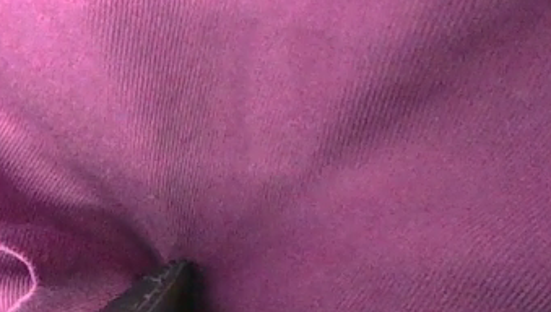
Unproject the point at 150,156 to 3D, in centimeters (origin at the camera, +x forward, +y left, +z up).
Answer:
(13.9, 2.4, 0.0)

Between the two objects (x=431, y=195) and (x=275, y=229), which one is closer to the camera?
(x=431, y=195)

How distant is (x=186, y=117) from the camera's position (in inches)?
5.31

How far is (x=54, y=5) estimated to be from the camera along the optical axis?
0.435 feet

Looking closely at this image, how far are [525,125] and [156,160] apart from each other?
0.071m

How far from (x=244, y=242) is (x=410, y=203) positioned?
4.0cm

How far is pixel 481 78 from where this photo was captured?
0.107 meters

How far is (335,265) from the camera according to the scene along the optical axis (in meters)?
0.112

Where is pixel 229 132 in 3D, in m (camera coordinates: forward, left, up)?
(0.133, 0.008, 0.004)

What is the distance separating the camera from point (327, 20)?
0.123m

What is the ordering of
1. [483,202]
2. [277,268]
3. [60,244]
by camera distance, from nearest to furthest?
[483,202] < [277,268] < [60,244]

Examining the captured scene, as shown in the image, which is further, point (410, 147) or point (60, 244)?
point (60, 244)

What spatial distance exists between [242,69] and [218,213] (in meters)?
0.028

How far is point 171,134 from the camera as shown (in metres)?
0.136

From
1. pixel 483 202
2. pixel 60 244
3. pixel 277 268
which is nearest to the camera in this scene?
pixel 483 202

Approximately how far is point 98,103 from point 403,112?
0.059 meters

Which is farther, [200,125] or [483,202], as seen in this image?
[200,125]

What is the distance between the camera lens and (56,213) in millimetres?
147

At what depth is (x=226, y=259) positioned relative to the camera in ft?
0.451

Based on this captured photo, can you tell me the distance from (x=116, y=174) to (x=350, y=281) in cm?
5.7

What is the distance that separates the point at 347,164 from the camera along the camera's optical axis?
0.399ft

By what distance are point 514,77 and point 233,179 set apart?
56 millimetres

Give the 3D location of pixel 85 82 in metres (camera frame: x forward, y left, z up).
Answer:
(0.136, 0.035, 0.014)
